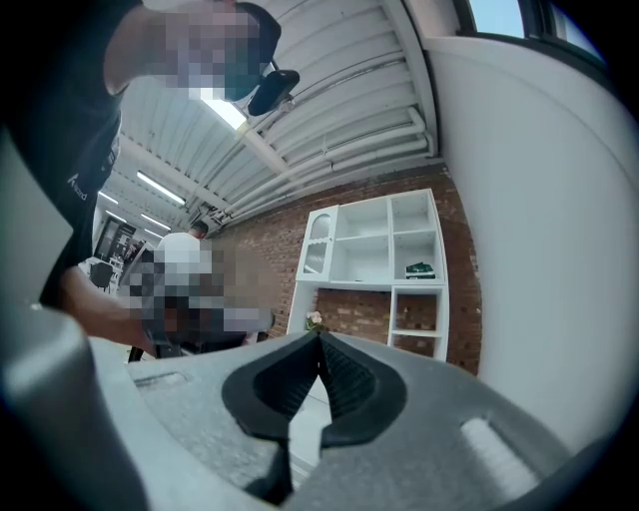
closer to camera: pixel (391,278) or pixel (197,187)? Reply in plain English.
It's pixel (391,278).

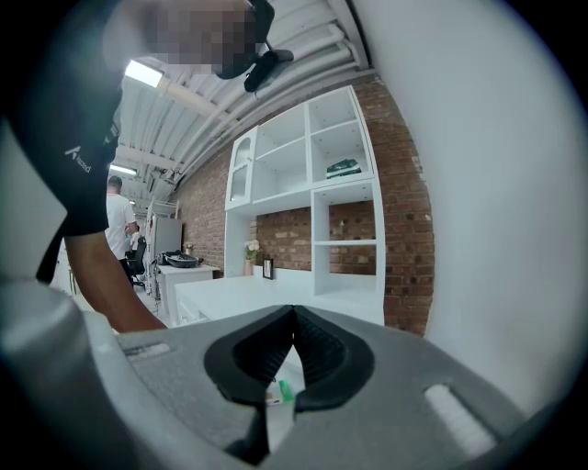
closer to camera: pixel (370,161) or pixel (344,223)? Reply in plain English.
It's pixel (370,161).

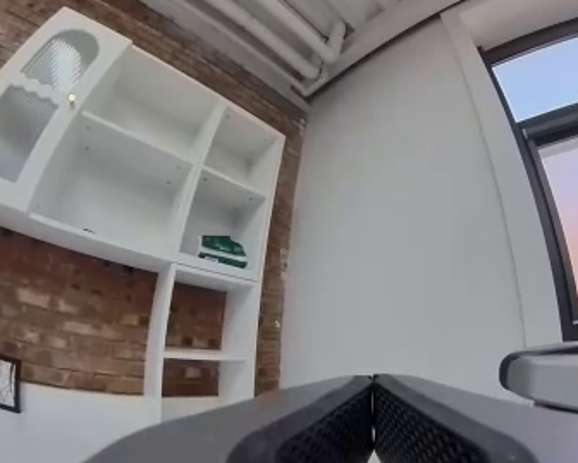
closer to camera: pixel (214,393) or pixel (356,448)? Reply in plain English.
It's pixel (356,448).

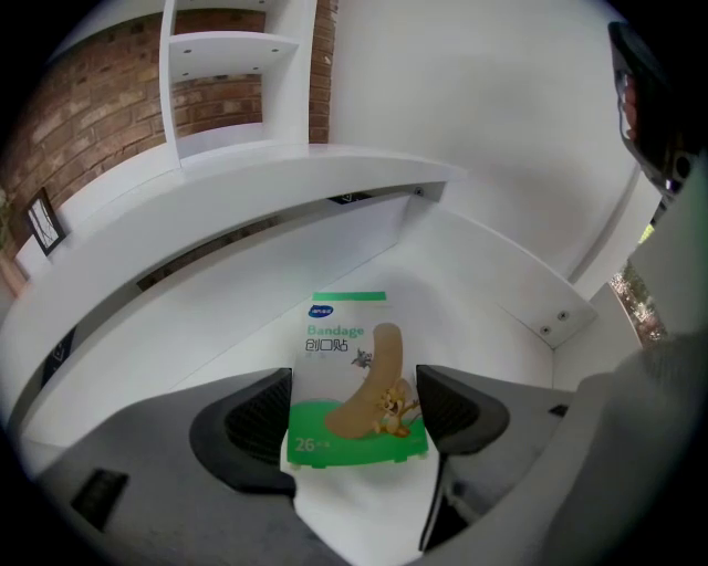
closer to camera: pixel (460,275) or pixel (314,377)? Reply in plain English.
It's pixel (314,377).

